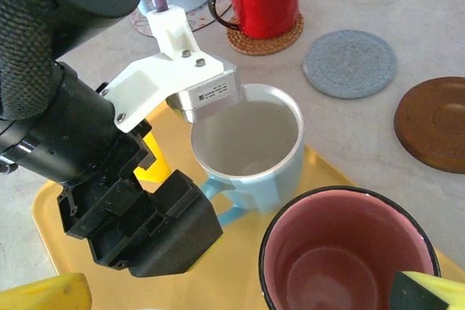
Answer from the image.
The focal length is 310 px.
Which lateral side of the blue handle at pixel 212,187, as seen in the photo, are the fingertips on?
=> right
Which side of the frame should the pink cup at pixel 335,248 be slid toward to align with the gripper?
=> left
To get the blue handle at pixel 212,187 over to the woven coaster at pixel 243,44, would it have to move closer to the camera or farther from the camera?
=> farther
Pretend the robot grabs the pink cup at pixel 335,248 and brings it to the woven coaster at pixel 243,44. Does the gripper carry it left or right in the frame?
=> left
